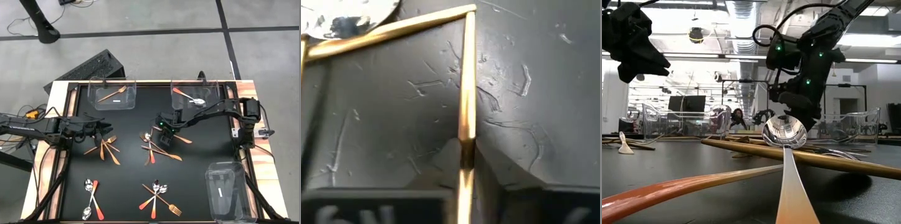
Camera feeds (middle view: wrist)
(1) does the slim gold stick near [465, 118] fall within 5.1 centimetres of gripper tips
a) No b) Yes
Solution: b
